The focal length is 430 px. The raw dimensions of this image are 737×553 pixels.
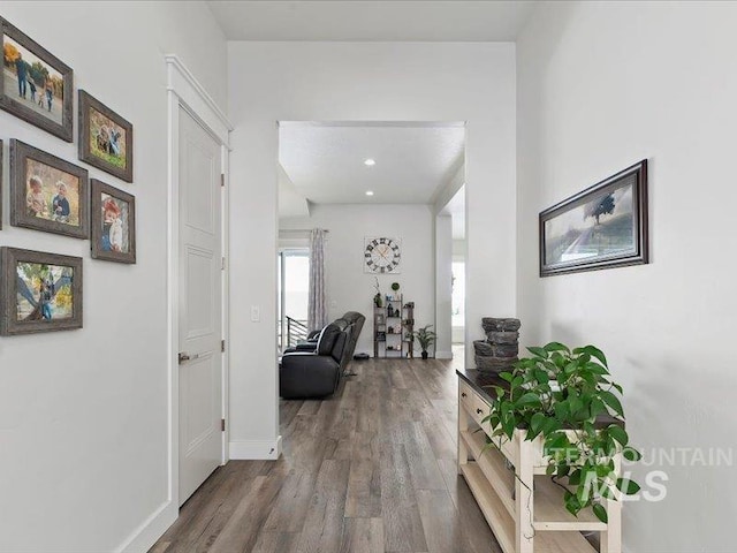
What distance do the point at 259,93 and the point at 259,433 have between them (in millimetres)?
2484

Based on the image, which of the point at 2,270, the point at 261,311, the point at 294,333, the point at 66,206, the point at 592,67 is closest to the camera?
the point at 2,270

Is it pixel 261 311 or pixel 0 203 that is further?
pixel 261 311

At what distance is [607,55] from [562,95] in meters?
0.45

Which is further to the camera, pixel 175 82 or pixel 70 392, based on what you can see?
pixel 175 82

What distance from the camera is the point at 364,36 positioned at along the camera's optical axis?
310cm

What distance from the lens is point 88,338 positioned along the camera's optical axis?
5.34 feet

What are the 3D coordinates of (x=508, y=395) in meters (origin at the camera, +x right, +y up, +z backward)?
(0.66, -0.56, -2.06)

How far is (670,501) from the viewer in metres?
1.56

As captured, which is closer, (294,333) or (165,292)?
(165,292)

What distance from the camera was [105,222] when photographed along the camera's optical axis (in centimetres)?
174

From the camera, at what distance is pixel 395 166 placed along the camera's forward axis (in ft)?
19.1

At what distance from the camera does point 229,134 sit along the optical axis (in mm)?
3191

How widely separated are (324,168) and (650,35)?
467 centimetres

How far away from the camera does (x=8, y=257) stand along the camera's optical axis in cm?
125

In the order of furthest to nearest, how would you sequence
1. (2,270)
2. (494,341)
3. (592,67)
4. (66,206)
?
(494,341) > (592,67) > (66,206) > (2,270)

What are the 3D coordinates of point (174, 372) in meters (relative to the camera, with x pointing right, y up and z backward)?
(-1.03, -0.51, -2.31)

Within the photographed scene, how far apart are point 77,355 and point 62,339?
0.10m

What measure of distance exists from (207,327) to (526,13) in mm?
2902

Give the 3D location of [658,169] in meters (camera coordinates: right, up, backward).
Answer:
(1.08, 0.40, -1.61)

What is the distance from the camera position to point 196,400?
2.66 m

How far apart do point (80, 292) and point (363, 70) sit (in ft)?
8.05

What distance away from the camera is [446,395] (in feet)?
17.0
